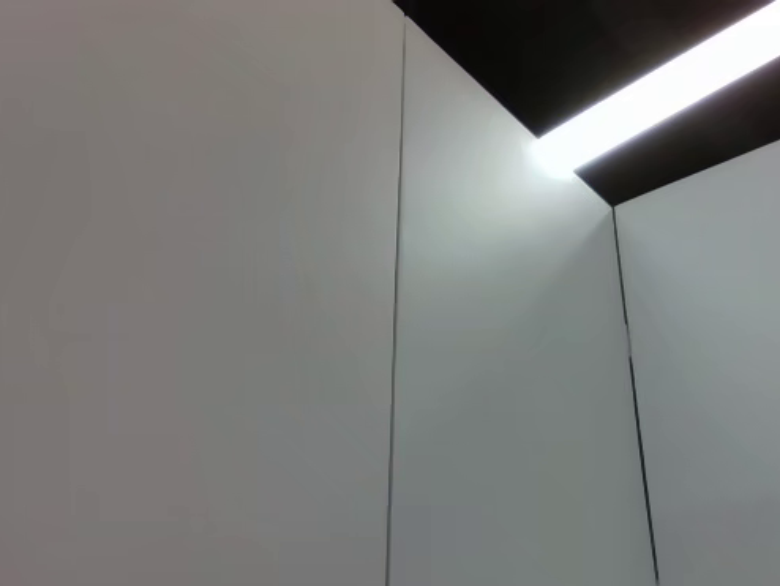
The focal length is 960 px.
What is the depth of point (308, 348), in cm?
67.7
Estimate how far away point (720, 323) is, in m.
1.060
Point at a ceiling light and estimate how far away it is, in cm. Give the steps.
Pixel: (665, 87)
Opposite edges: (661, 69), (683, 109)
Span in the image = sqrt((683 - 661)^2 + (109 - 69)^2) = 46 px
Physical span: about 12.3 cm
Depth = focal length * physical span / span in the image = 960 * 12.3 / 46 = 256.7 cm
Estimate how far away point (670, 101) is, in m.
2.606
